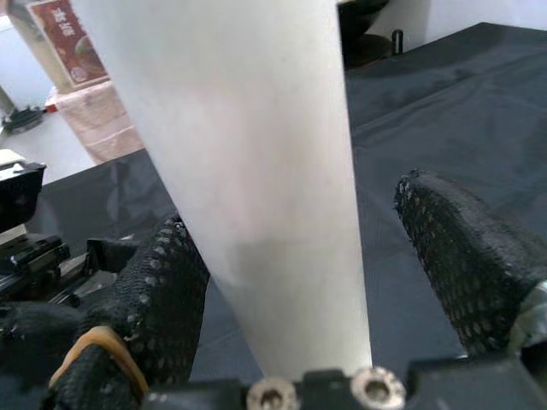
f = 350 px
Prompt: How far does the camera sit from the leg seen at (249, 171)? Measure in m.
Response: 0.060 m.

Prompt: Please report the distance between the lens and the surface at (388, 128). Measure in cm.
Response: 48.7 cm.

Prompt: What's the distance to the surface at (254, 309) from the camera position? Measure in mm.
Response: 79 mm.

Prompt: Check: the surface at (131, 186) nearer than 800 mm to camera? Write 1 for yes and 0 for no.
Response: 1

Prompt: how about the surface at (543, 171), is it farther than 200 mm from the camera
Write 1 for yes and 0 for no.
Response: 1

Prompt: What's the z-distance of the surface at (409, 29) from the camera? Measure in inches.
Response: 30.6 in.

